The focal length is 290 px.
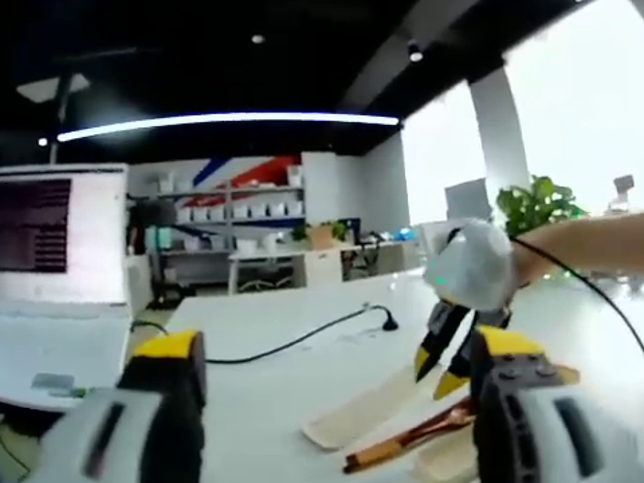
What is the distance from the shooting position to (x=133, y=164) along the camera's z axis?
14.995ft

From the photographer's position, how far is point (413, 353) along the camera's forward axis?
1.503 feet

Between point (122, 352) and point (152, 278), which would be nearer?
point (122, 352)

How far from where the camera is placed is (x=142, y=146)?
4438 mm

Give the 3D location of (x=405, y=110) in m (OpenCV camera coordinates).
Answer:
(1.341, -2.083, 4.004)

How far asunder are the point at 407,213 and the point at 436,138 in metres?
1.382

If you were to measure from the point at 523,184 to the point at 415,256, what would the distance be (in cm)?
153.7

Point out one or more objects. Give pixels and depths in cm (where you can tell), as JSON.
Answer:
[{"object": "open laptop", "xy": [43, 247]}, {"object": "utensils", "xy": [407, 440], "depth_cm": 23.8}, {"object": "case halves", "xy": [365, 407], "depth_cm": 31.9}]

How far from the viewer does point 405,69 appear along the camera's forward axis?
276.5cm

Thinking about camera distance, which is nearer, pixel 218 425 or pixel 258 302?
pixel 218 425

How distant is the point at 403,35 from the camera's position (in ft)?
6.742

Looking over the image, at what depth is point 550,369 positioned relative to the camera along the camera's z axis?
6.2 cm

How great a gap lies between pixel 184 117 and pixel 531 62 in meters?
4.270

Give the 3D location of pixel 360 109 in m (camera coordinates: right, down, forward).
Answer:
(0.591, -2.071, 4.036)

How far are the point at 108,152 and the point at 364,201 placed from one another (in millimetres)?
5406

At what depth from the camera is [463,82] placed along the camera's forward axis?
8.931 ft

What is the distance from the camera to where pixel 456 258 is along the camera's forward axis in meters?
0.214

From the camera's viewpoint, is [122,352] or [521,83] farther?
[521,83]
